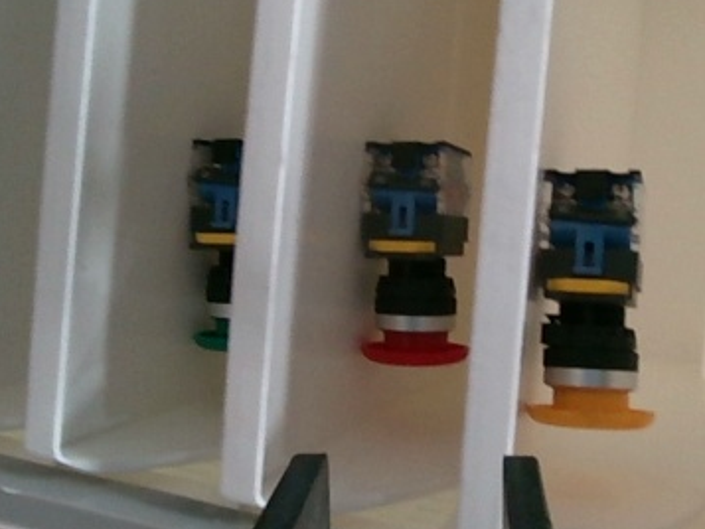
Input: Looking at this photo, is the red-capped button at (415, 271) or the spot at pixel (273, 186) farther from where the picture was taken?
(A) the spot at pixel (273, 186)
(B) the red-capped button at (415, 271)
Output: B
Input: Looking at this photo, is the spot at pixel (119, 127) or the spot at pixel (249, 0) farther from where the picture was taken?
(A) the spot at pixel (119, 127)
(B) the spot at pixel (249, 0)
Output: B
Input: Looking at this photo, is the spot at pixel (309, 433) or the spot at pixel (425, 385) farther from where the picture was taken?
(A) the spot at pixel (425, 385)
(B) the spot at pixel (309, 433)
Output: A
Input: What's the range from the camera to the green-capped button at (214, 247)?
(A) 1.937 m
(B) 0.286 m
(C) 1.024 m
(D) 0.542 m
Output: B
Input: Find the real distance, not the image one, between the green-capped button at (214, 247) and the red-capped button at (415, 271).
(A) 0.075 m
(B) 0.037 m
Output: A
